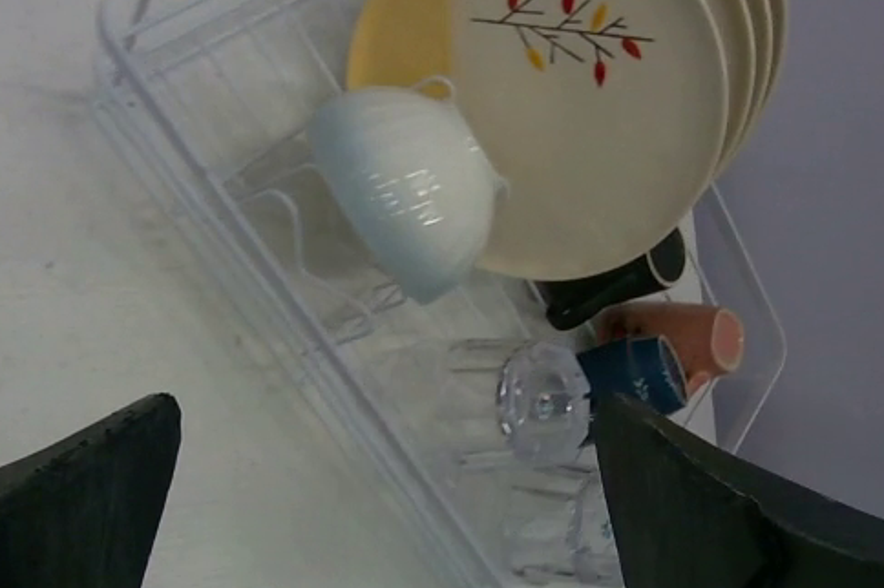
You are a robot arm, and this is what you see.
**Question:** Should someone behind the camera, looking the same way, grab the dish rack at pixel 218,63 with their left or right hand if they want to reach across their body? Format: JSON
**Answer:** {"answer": "right"}

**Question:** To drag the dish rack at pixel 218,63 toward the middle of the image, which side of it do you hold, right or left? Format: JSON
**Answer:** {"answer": "right"}

